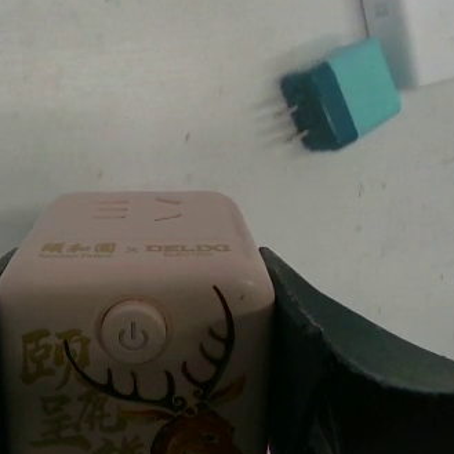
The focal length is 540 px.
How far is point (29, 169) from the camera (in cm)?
22.5
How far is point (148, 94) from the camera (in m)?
0.241
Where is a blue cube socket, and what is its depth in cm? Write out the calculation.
Position in the image: (338, 100)
Edges: (293, 116), (391, 77)
Apparent size = √((391 − 293)² + (116 − 77)²) = 105 px
True size ≈ 4.9 cm
Distance from the camera = focal length × true size ÷ apparent size = 540 × 4.9 ÷ 105 = 25.2 cm
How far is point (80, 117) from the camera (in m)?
0.232
